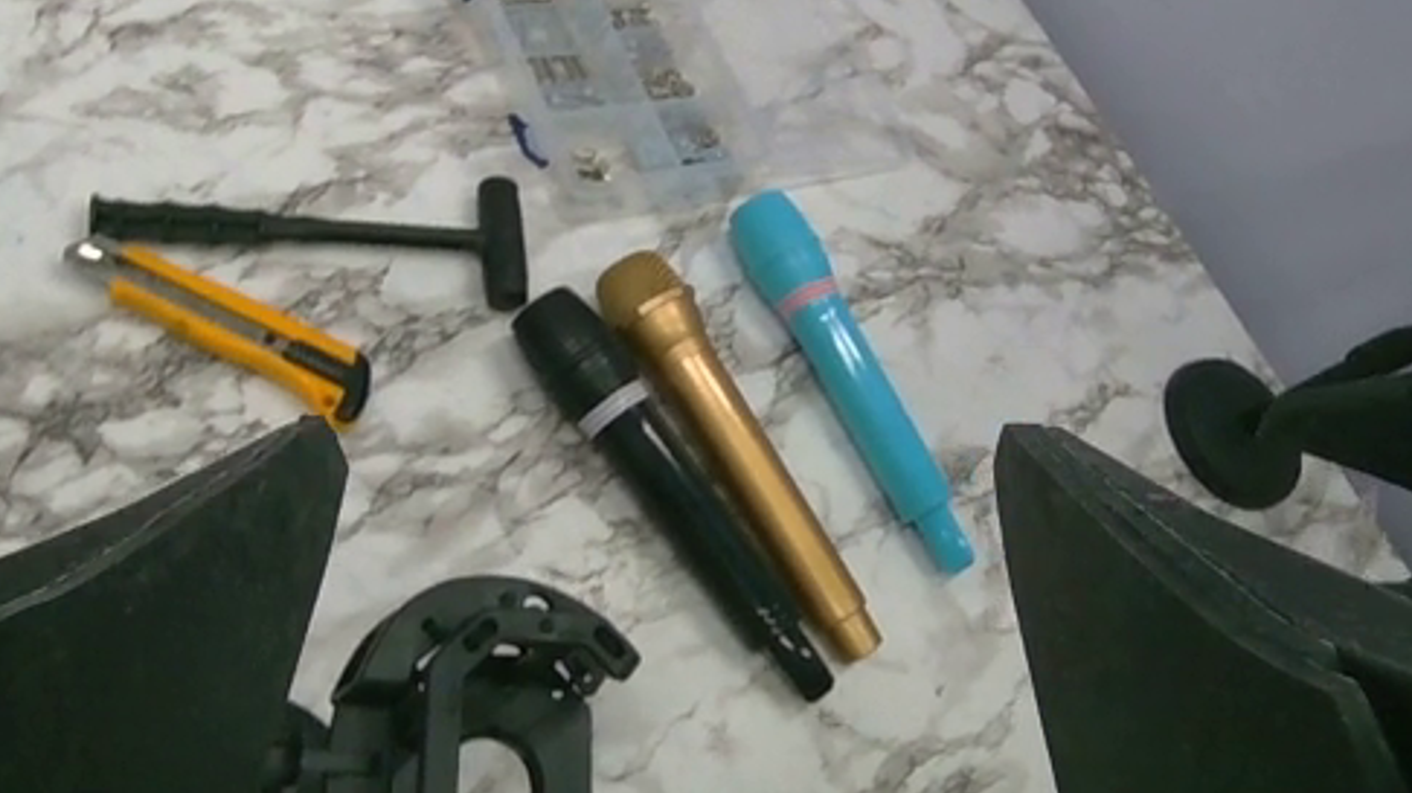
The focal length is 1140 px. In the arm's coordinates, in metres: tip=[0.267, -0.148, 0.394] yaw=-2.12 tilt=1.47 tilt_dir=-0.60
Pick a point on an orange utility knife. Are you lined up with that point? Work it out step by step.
Orange utility knife: pixel (222, 320)
Where the gripper would land if lowered straight down: (396, 751)
Offset right in the image ~ -0.078 m
Offset up in the image ~ 0.212 m
Image right, in the arm's axes = (cos(yaw), sin(yaw)) = (cos(-2.12), sin(-2.12)) = (-0.522, -0.853)
Image up, in the arm's axes = (-sin(yaw), cos(yaw)) = (0.853, -0.522)
Move = offset right * image right + offset up * image up = -0.078 * (-0.522, -0.853) + 0.212 * (0.853, -0.522) = (0.222, -0.044) m
Goal = tip + move = (0.267, -0.148) + (0.222, -0.044) = (0.489, -0.192) m
Length of the move = sqrt(0.222**2 + (-0.044)**2) = 0.226 m
Lined up (within 0.02 m)? 0.226 >= 0.02, so no
